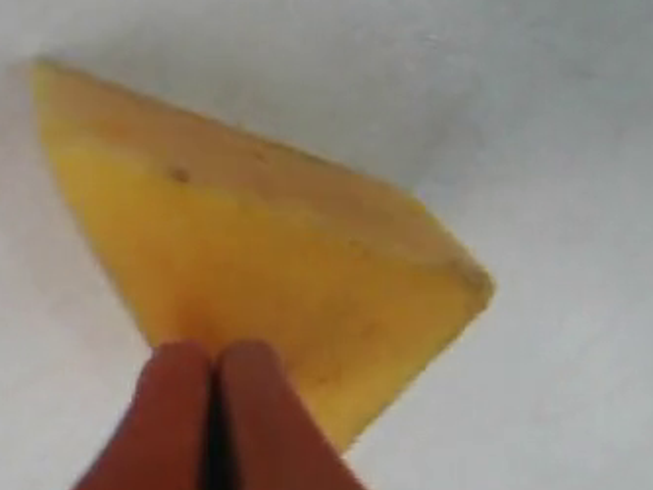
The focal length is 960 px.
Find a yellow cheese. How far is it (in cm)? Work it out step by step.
Location: (230, 236)
Endpoints: (42, 137), (434, 355)
Apparent size = sqrt((434 - 42)^2 + (355 - 137)^2) = 449 px
Real size: about 6.5 cm
Distance = focal length * real size / apparent size = 960 * 6.5 / 449 = 13.9 cm
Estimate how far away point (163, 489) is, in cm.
8.3
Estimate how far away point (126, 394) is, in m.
0.167
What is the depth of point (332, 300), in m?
0.133
